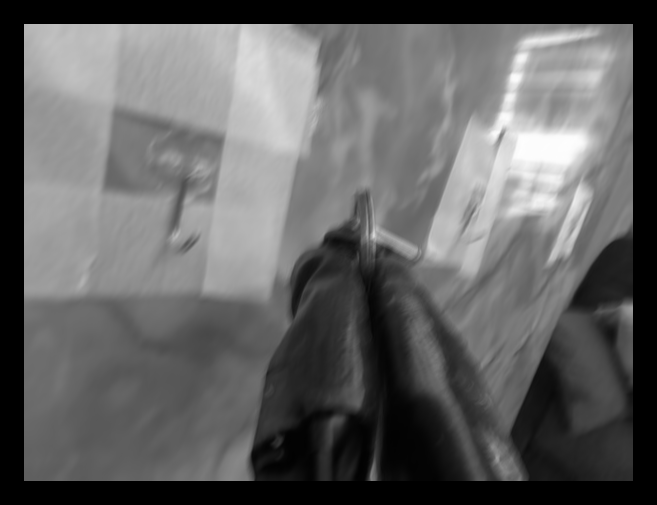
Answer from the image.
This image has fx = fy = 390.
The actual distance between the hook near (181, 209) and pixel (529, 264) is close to 359 millimeters.
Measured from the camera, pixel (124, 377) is 130 millimeters away.
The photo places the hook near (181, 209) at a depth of 125 millimeters.
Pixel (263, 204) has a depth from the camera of 145 millimeters.
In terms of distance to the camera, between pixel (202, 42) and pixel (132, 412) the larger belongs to pixel (132, 412).
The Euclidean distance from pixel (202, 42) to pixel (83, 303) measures 84 millimeters.
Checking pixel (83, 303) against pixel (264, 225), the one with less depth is pixel (83, 303).
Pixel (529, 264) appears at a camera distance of 382 millimeters.
